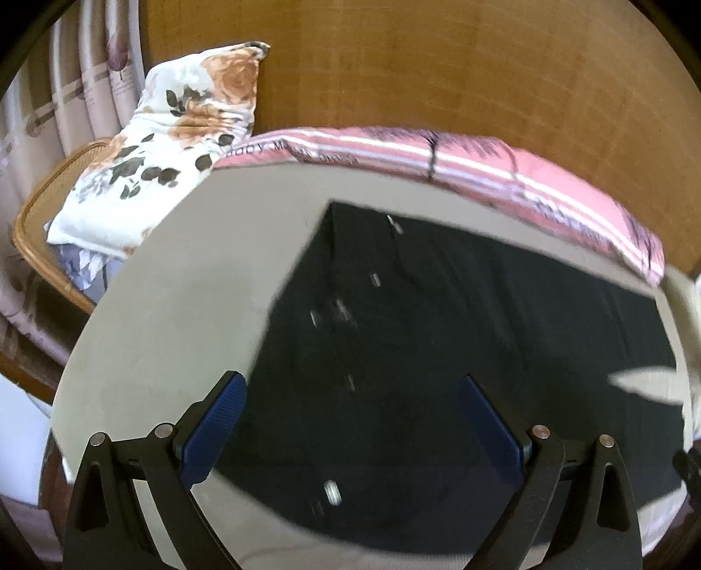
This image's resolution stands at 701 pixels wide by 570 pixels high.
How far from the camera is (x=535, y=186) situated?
354mm

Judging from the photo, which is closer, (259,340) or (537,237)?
(259,340)

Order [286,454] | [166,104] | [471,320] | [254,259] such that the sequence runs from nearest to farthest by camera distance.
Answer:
1. [286,454]
2. [471,320]
3. [254,259]
4. [166,104]

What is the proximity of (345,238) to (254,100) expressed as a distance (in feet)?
1.651

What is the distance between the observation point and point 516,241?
35.9cm

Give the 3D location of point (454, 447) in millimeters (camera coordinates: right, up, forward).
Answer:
(86, -127, 190)

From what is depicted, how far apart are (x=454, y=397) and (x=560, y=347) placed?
6.44 inches

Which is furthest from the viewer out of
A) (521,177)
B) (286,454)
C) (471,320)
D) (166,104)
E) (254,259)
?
(166,104)

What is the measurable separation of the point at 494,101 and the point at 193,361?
0.675 m

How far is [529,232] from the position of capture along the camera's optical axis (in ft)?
1.243

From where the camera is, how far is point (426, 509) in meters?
0.159

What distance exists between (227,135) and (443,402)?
2.102ft

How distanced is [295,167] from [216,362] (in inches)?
14.21

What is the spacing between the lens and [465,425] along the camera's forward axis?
0.202 m

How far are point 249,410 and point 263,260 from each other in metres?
0.177

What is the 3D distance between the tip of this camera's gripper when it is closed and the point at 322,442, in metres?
0.099

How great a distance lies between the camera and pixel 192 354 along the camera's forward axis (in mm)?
233

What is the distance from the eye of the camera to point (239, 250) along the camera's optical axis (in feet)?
1.038

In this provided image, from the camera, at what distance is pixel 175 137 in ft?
1.438

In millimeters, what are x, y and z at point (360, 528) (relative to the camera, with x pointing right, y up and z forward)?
(6, -175, 149)

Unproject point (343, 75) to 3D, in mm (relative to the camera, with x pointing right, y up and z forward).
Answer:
(-19, 478, 440)

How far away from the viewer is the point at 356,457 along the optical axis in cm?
18.3

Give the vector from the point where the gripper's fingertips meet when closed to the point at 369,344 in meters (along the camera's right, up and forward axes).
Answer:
(0.015, -0.007, 0.108)

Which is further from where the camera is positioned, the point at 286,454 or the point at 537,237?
the point at 537,237

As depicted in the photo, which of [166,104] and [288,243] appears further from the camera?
[166,104]

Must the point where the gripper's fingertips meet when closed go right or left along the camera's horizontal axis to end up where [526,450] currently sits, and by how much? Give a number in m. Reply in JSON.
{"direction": "right", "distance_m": 0.052}

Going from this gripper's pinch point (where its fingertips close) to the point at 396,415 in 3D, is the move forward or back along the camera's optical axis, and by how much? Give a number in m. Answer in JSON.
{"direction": "forward", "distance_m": 0.074}
